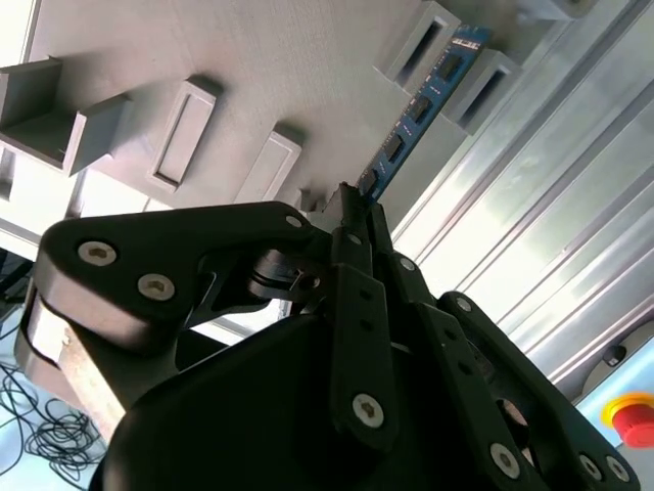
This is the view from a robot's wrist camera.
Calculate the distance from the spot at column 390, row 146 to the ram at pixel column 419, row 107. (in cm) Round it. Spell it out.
two centimetres

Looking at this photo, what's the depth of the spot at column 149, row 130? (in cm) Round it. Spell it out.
twenty-one centimetres

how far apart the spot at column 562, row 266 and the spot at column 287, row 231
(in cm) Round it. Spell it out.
twenty-two centimetres

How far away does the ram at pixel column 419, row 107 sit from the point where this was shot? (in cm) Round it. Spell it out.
fifteen centimetres

